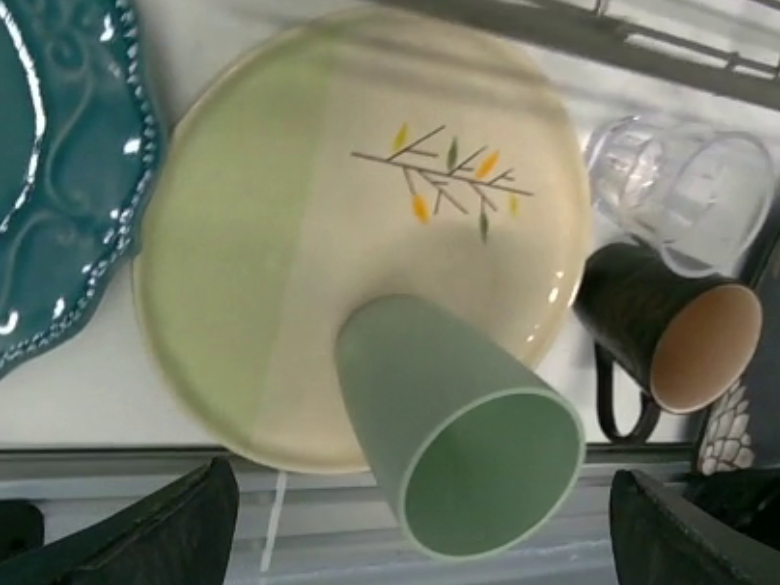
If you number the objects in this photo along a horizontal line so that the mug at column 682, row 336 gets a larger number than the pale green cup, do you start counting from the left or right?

left

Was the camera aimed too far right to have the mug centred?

no

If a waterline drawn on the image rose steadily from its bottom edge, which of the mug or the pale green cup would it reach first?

the pale green cup

